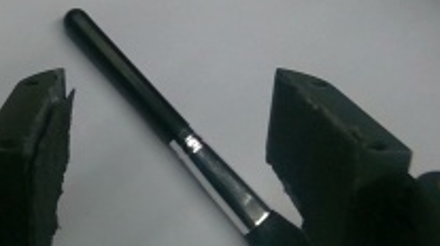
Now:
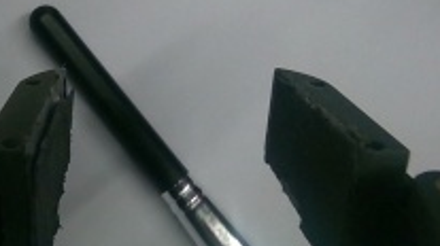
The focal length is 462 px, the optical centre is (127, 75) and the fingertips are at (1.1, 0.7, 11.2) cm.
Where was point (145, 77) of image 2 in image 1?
[158, 66]
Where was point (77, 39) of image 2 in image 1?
[103, 34]
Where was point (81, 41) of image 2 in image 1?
[106, 36]
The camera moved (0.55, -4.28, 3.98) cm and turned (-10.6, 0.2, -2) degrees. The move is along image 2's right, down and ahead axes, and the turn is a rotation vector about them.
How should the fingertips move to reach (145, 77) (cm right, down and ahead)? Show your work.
Same point in image 1: (158, 66)
Lens distortion: small
Corrected for the turn = (158, 66) rotated by (10.6, -0.2, 2) degrees = (159, -20)
Parallax in y = -20 - 77 = -97 px
Pixels from centre = -20 - 75 = -95 px
Depth = (focal length * move down - pixels from centre * move ahead) / parallax = (462 * (-4.28) - (-95) * 3.98) / (-97) = (-1977.36 - (-378.1)) / (-97) = -1599.26 / (-97) = 16.5 cm
Right of the camera = (x - centre x) * depth / focal length = (145 - 127) * 16.5 / 462 = 0.6 cm
Down from the camera = (y - centre y) * depth / focal length = (77 - 75) * 16.5 / 462 = 0.1 cm
Offset = (right, down, depth) - fingertips = (0.6, 0.1, 16.5) - (1.1, 0.7, 11.2) = (-0.5, -0.6, 5.3) cm
If I closed now, would that point be between the fingertips? no
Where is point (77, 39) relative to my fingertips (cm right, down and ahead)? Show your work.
Same point in image 1: (103, 34)
Lens distortion: small
Corrected for the turn = (103, 34) rotated by (10.6, -0.2, 2) degrees = (104, -55)
Parallax in y = -55 - 39 = -94 px
Pixels from centre = -55 - 75 = -130 px
Depth = (focal length * move down - pixels from centre * move ahead) / parallax = (462 * (-4.28) - (-130) * 3.98) / (-94) = (-1977.36 - (-517.4)) / (-94) = -1459.96 / (-94) = 15.5 cm
Right of the camera = (x - centre x) * depth / focal length = (77 - 127) * 15.5 / 462 = -1.7 cm
Down from the camera = (y - centre y) * depth / focal length = (39 - 75) * 15.5 / 462 = -1.2 cm
Offset = (right, down, depth) - fingertips = (-1.7, -1.2, 15.5) - (1.1, 0.7, 11.2) = (-2.8, -1.9, 4.3) cm
If I closed now, would that point be between the fingertips? no
